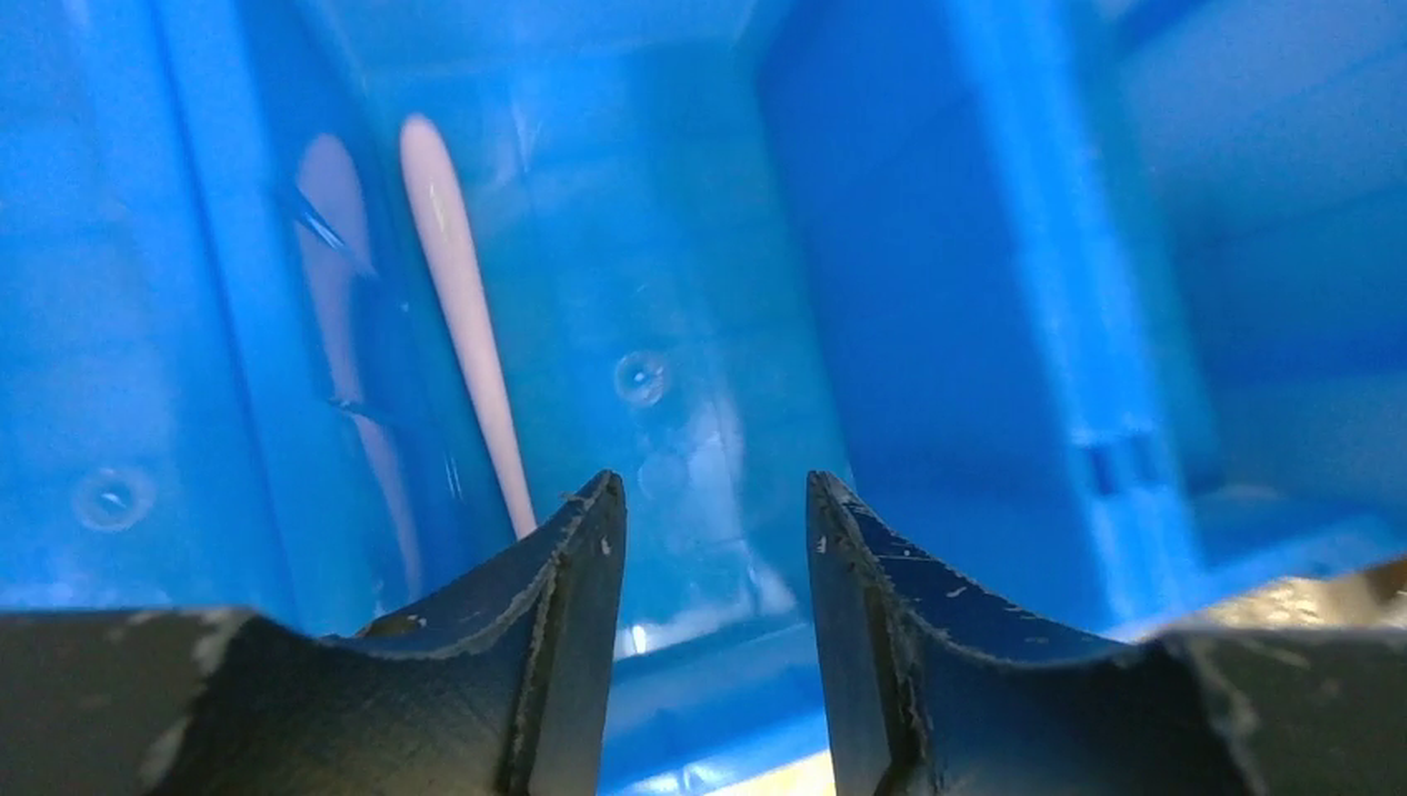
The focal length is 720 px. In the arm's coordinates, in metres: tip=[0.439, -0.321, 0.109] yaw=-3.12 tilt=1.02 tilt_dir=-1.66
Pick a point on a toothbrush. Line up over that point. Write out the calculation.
Toothbrush: at (432, 183)
Spot straight below the gripper: (669, 494)
Offset right in the picture ≈ -0.074 m
Offset up in the picture ≈ 0.091 m
Picture right, in the arm's axes = (cos(yaw), sin(yaw)) = (cos(-3.12), sin(-3.12)) = (-1.000, -0.022)
Picture up, in the arm's axes = (-sin(yaw), cos(yaw)) = (0.022, -1.000)
Move = offset right × picture right + offset up × picture up = -0.074 × (-1.000, -0.022) + 0.091 × (0.022, -1.000) = (0.076, -0.089) m
New position = tip + move = (0.439, -0.321) + (0.076, -0.089) = (0.515, -0.410) m
Distance to move = √(0.076² + (-0.089)²) = 0.117 m
Lined up before moving (within 0.02 m)? 0.117 ≥ 0.02, so no
